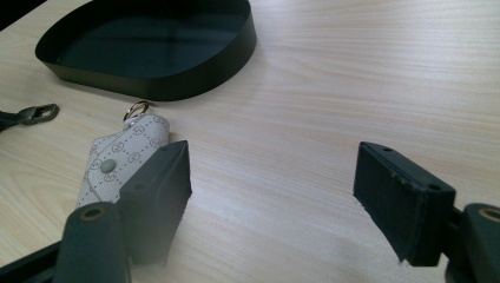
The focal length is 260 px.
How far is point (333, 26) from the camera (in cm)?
25.3
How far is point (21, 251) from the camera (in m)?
0.180
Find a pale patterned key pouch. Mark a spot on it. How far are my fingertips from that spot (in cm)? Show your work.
Where the fingertips would meet: pixel (269, 156), depth ≈ 11.2 cm
Pale patterned key pouch: pixel (120, 160), depth ≈ 17.4 cm
Forward = object depth - fingertip depth = 17.4 - 11.2 = 6.2 cm
Right of the fingertips ≈ -9.7 cm
Down from the fingertips ≈ 0.7 cm
Total distance = sqrt(forward^2 + right^2 + down^2) = sqrt(6.2^2 + (-9.7)^2 + 0.7^2) = 11.5 cm
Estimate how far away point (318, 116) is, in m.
0.194
